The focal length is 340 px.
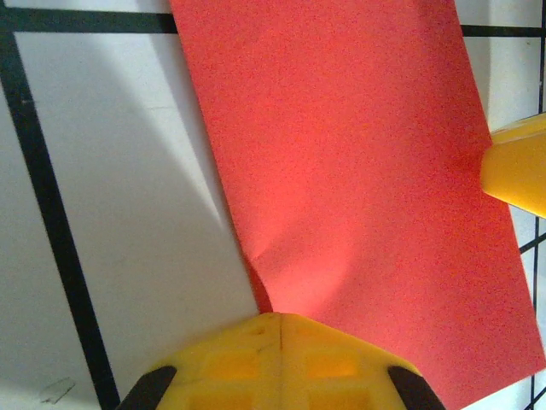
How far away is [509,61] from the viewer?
0.459ft

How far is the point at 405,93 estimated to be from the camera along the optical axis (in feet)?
0.351

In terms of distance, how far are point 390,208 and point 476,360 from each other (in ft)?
0.254

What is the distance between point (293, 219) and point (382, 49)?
0.193 feet

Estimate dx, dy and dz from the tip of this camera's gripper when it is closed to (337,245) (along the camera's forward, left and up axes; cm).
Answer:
(0.6, -1.8, 2.3)

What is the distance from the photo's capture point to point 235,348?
7.2 cm

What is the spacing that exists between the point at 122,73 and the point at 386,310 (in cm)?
10.3

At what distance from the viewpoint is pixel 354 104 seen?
97mm

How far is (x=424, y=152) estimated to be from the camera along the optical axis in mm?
114

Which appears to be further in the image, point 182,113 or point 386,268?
point 386,268

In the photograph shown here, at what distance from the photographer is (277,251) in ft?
0.297

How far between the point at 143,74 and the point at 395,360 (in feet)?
0.254

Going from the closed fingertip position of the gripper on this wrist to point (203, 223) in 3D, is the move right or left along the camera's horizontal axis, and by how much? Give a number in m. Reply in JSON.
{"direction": "left", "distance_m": 0.018}

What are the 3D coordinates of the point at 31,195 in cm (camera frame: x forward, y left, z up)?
(6.2, 4.5, 0.2)

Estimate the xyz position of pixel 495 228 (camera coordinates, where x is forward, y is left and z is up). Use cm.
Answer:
(12.8, -8.6, -0.8)

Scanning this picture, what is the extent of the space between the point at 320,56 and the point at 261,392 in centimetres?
8.1

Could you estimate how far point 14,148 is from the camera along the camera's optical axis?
60 mm

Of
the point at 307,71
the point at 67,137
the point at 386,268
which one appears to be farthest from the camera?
the point at 386,268

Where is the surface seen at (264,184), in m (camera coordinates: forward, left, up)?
(0.086, 0.002, 0.006)

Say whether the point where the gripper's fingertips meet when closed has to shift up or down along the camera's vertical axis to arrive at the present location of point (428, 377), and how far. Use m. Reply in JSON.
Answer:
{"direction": "down", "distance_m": 0.029}

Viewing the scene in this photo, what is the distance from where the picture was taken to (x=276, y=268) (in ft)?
0.298

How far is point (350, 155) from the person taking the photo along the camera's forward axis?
0.323 ft

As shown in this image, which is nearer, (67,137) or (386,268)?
(67,137)

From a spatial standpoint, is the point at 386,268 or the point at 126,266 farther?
the point at 386,268

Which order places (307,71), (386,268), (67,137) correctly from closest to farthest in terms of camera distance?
(67,137) → (307,71) → (386,268)

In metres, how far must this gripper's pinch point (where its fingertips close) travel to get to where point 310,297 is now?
0.013

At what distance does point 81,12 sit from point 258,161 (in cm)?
4.6
